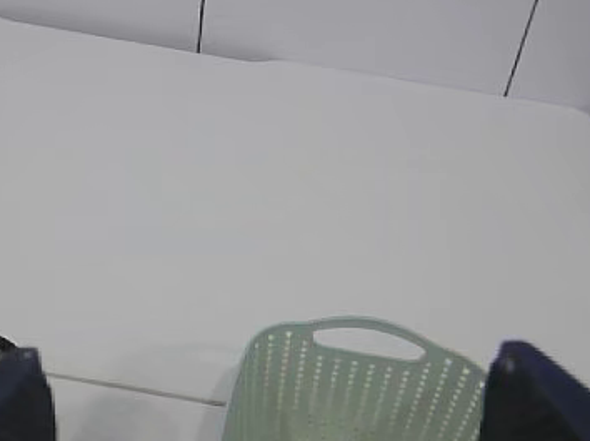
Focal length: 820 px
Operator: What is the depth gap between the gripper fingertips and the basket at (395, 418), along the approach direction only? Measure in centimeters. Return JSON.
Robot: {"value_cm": 30.9}
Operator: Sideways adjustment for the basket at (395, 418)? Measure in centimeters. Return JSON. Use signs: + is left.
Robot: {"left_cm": -8.8}
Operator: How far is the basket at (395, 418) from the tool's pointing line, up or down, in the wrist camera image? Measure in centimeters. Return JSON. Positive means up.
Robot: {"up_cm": -26.8}
